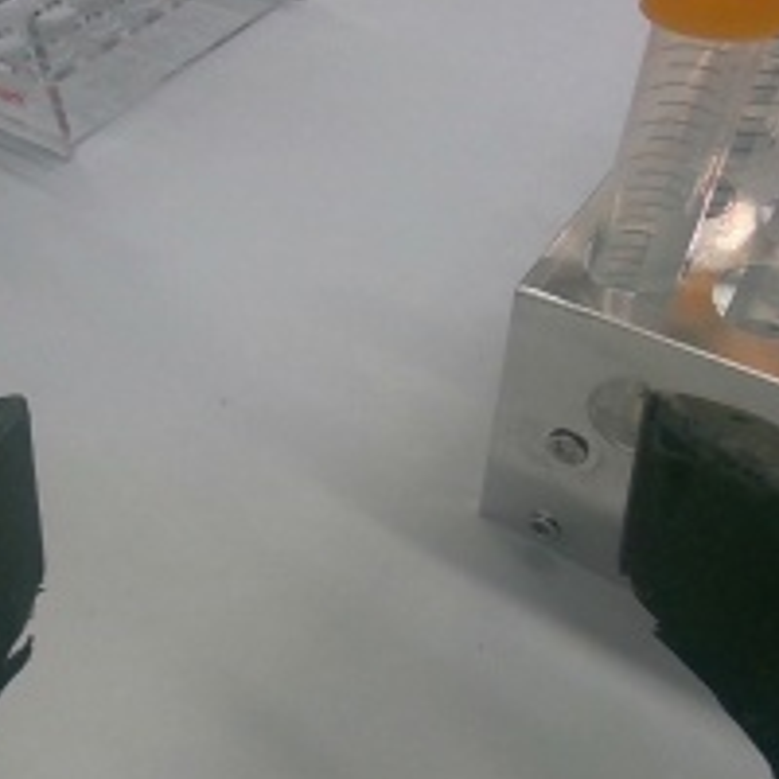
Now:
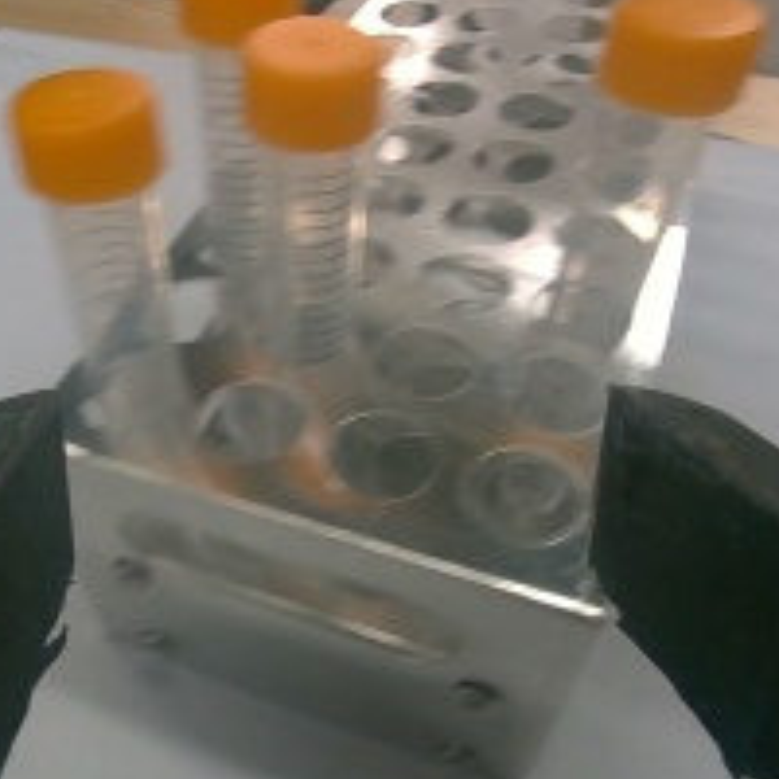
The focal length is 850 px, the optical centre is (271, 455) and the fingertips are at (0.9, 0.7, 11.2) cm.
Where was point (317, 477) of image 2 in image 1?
out of view
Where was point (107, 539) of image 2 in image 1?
[561, 407]
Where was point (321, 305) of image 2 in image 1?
out of view
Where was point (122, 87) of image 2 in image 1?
out of view
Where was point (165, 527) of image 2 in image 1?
[652, 400]
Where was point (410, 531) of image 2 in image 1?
out of view
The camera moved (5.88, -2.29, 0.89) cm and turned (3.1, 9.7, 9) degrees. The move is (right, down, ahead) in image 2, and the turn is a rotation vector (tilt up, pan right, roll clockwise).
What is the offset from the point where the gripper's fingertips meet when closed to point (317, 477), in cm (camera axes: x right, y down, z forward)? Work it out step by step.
Match in image 1: out of view, so can't triangulate
Depth by eye ≈ 13.9 cm
Right of the camera = (x - centre x) × depth / focal length = (317 - 271) × 13.9 / 850 = 0.8 cm
Down from the camera = (y - centre y) × depth / focal length = (477 - 455) × 13.9 / 850 = 0.4 cm
Offset = (right, down, depth) - fingertips = (0.8, 0.4, 13.9) - (0.9, 0.7, 11.2) = (-0.1, -0.3, 2.7) cm
If I closed now, would that point be between the fingertips? no
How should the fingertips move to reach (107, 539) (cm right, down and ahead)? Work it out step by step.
Match in image 1: (561, 407)
Lens distortion: small
Without the rotation = (561, 407) rotated by (-3.1, -9.7, -9) degrees = (401, 422)
Shift in x = 401 - 107 = 294 px
Pixels from centre = 401 - 271 = 130 px
Depth = (focal length × move right - pixels from centre × move ahead) / shift = (850 × 5.88 - 130 × 0.89) / 294 = (4998 - 115.7) / 294 = 4882.3 / 294 = 16.6 cm
Right of the camera = (x - centre x) × depth / focal length = (107 - 271) × 16.6 / 850 = -3.2 cm
Down from the camera = (y - centre y) × depth / focal length = (539 - 455) × 16.6 / 850 = 1.6 cm
Offset = (right, down, depth) - fingertips = (-3.2, 1.6, 16.6) - (0.9, 0.7, 11.2) = (-4.1, 0.9, 5.4) cm
If I closed now, would that point be between the fingertips? no
